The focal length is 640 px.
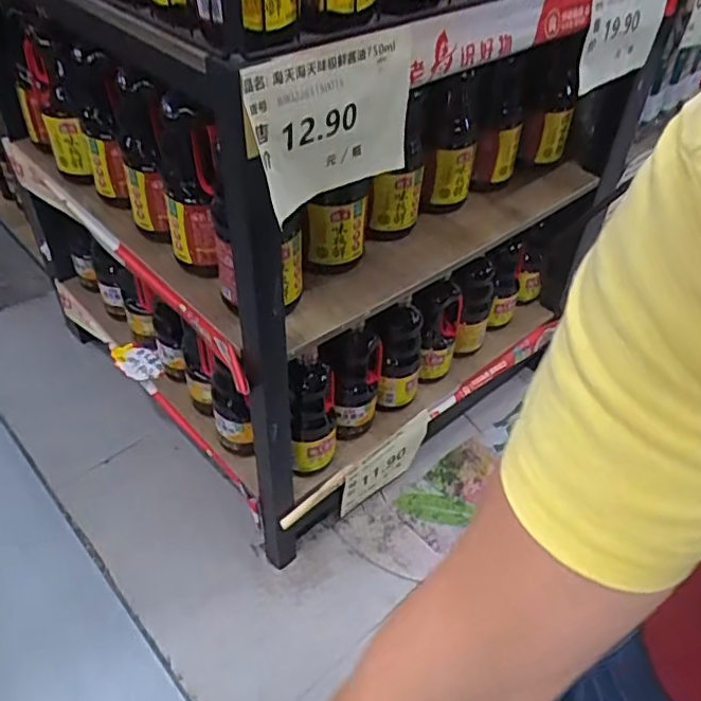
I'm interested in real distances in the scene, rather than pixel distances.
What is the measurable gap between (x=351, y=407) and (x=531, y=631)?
0.86 meters

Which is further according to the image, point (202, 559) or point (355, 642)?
point (202, 559)

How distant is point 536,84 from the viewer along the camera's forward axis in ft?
3.93

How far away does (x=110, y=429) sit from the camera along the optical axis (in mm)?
1519

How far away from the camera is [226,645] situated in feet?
3.52

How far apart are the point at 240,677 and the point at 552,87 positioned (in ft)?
3.96

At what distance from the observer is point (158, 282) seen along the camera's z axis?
3.101ft

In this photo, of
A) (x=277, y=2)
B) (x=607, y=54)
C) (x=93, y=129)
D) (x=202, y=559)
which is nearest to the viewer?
(x=277, y=2)

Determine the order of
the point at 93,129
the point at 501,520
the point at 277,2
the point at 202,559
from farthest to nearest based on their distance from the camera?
the point at 93,129 → the point at 202,559 → the point at 277,2 → the point at 501,520

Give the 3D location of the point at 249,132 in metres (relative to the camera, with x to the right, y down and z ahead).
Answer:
(-0.091, -0.195, 0.569)

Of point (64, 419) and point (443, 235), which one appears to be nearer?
point (443, 235)

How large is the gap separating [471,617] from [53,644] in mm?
1075

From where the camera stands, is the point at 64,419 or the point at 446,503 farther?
the point at 64,419

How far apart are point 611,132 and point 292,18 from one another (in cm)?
90.0

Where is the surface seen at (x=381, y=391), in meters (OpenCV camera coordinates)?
(0.058, 0.076, 1.181)

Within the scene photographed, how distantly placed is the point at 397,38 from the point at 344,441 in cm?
69.6

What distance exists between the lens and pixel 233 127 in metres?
0.58

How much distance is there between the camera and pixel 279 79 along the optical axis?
0.57 m

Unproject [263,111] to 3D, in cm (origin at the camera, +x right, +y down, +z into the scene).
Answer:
(-7.7, -21.1, 56.2)

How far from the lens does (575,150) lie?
134.2cm

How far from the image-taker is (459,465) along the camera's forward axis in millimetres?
1412

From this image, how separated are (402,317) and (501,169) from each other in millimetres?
372

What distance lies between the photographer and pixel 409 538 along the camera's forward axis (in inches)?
49.26
